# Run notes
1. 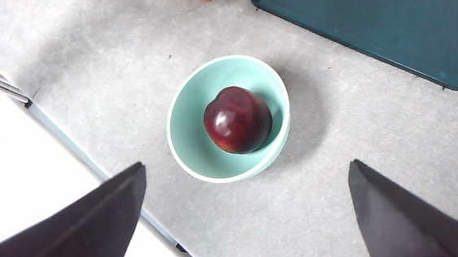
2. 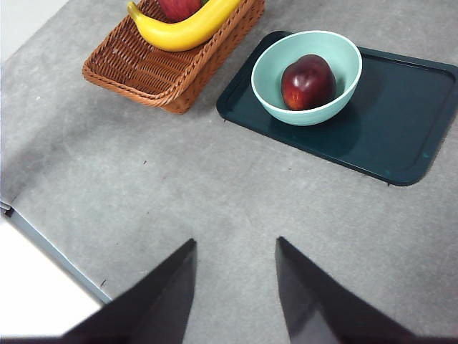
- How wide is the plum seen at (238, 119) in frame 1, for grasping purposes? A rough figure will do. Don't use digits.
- Seven centimetres
